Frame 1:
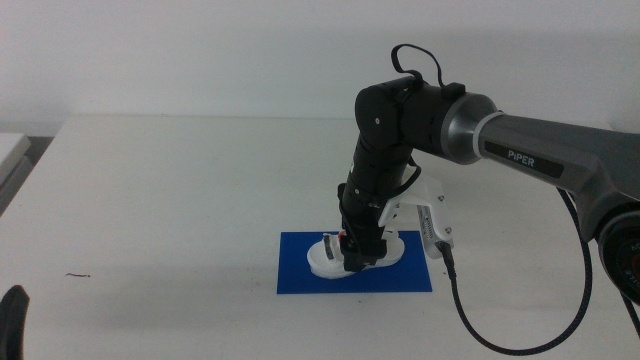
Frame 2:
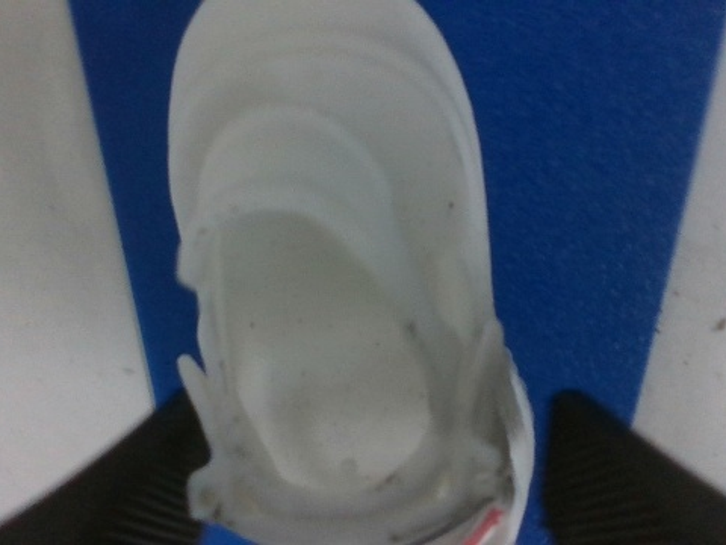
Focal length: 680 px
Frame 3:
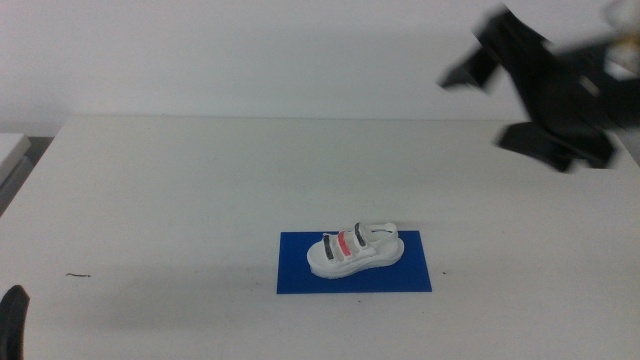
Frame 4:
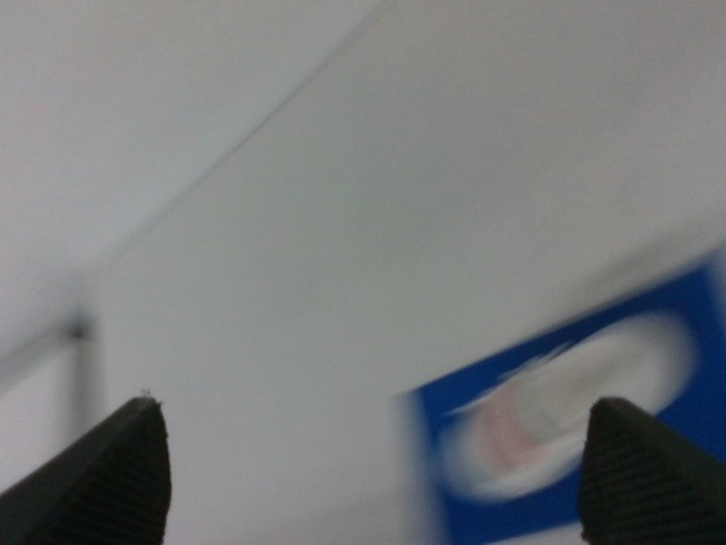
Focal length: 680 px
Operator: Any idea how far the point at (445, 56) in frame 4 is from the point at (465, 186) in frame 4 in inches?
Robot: About 4.1 inches apart.
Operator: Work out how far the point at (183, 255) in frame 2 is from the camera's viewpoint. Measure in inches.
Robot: 5.0 inches from the camera.
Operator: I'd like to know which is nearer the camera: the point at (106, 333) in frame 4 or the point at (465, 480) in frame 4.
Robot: the point at (465, 480) in frame 4
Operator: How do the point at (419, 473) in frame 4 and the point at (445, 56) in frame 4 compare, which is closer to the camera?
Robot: I'd say the point at (419, 473) in frame 4.
